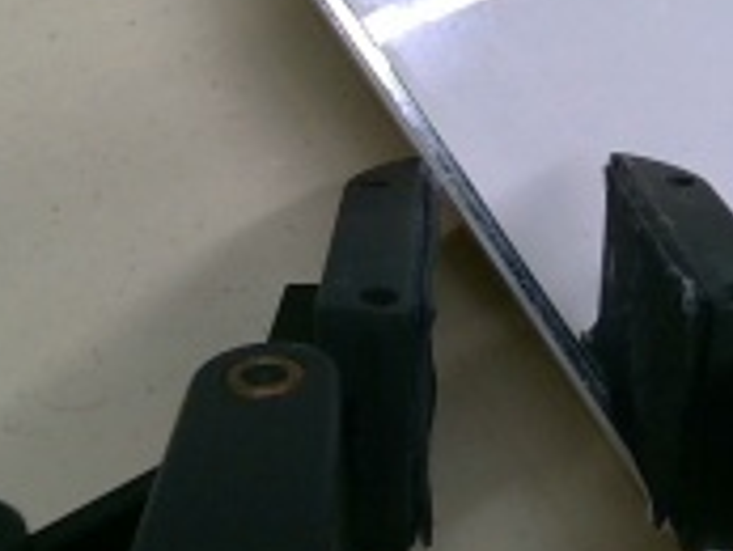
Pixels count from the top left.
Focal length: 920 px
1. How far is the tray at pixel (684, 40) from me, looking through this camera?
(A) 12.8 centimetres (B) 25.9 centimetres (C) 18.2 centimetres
(A) 12.8 centimetres
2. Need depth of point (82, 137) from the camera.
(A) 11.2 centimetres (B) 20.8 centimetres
(A) 11.2 centimetres
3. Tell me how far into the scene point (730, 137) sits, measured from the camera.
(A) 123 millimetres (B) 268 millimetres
(A) 123 millimetres
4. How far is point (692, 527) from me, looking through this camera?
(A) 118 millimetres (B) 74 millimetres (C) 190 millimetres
(B) 74 millimetres
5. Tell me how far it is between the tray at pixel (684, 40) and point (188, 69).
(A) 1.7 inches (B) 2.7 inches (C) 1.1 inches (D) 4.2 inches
(B) 2.7 inches
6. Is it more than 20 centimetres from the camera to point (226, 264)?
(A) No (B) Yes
(A) No
